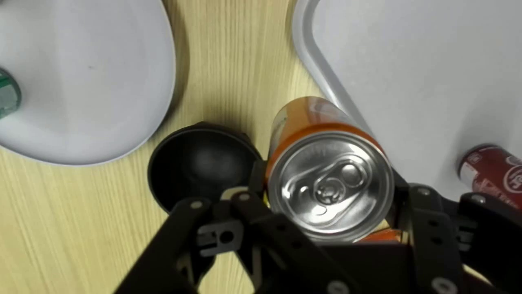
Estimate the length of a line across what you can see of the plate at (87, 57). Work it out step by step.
True size: about 17.0 cm
Edges: (18, 82), (173, 82)
Size in the image = 173 - 18 = 155 px
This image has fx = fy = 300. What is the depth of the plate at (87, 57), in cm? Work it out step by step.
Depth = focal length * true size / size in the image = 300 * 17.0 / 155 = 32.9 cm
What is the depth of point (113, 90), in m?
0.321
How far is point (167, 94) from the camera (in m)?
0.312
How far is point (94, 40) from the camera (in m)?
0.299
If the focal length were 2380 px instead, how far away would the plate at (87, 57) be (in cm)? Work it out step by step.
Depth = focal length * true size / size in the image = 2380 * 17.0 / 155 = 261.0 cm
